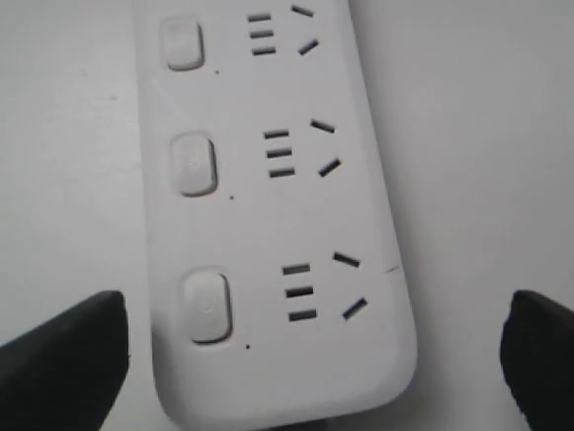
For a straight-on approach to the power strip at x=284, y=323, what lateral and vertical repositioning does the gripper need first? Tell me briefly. The move is 0.009m to the left and 0.004m up.
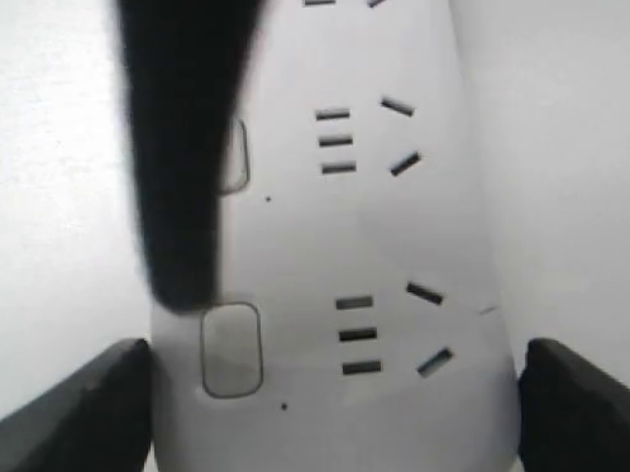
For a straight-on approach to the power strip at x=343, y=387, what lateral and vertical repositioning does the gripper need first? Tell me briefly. The move is 0.000m to the right and 0.008m up.
